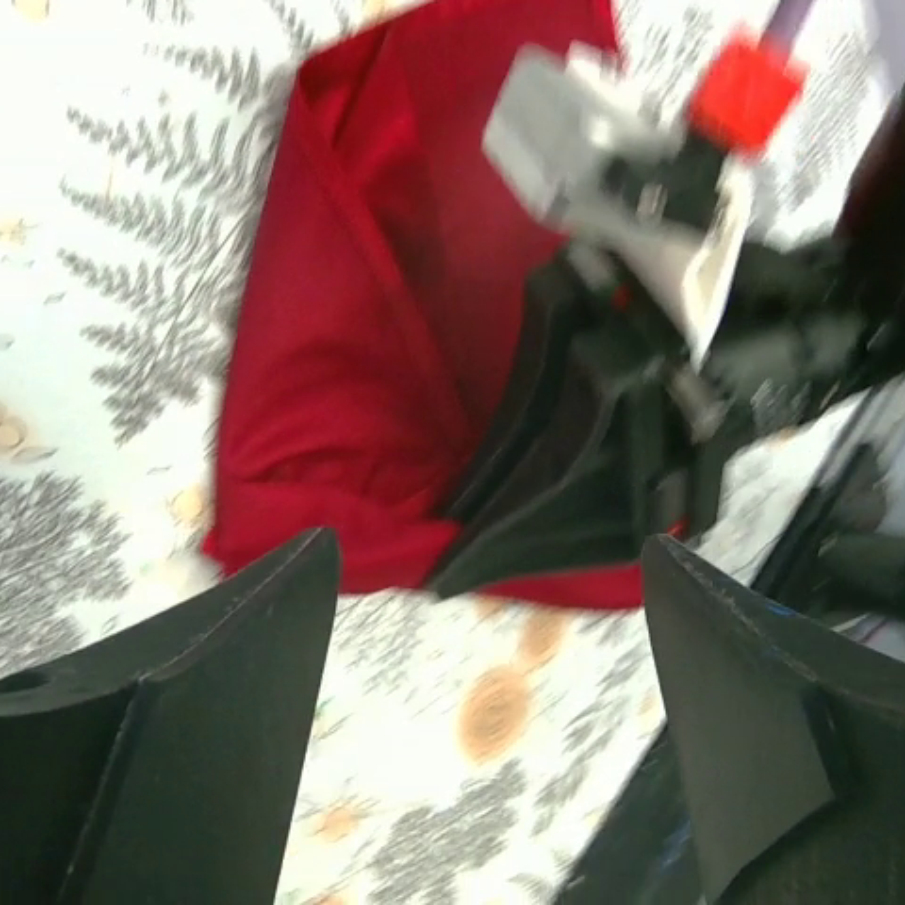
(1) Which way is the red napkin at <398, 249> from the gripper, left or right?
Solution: left
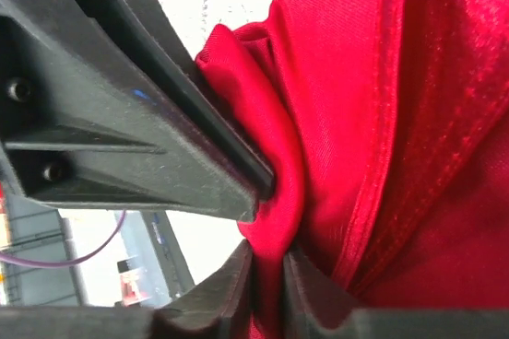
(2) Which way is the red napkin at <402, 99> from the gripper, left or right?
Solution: right
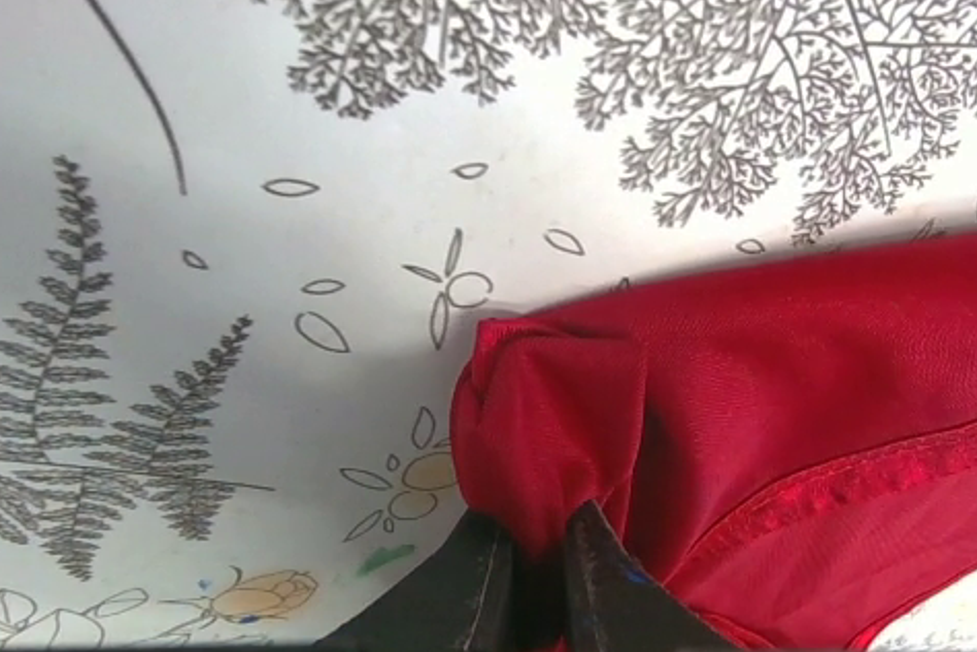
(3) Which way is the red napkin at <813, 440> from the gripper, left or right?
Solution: right
